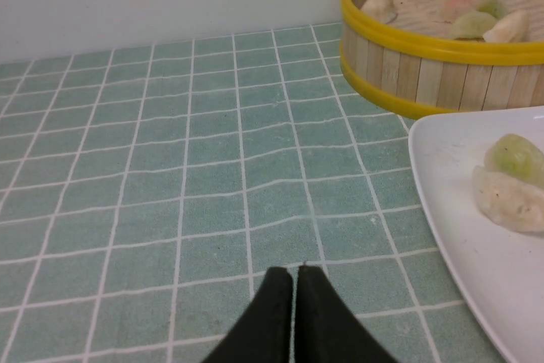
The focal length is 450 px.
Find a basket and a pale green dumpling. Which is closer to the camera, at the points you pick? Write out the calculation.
Basket: at (422, 74), depth ≈ 36.9 cm
Pale green dumpling: at (514, 158), depth ≈ 31.0 cm
Comparison: 31.0 < 36.9
Answer: pale green dumpling
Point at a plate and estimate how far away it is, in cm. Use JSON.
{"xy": [532, 290], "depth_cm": 26.1}
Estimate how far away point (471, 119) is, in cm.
35.5
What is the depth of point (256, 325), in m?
0.09
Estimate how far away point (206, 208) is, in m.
0.33
